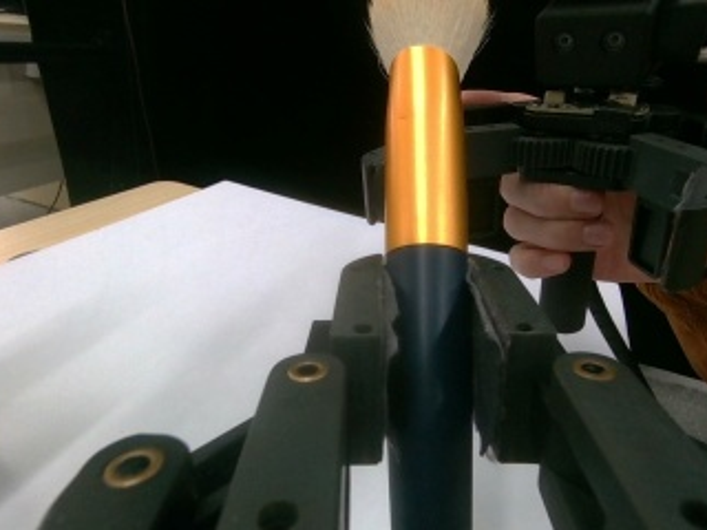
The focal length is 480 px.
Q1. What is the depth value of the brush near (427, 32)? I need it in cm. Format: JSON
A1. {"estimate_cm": 9.2}

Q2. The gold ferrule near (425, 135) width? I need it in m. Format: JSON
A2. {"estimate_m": 0.014}

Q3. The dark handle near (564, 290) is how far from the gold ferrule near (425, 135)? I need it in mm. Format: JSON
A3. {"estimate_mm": 174}

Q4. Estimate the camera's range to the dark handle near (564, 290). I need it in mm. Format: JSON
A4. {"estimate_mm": 235}

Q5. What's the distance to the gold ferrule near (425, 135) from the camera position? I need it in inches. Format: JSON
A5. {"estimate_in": 3.4}

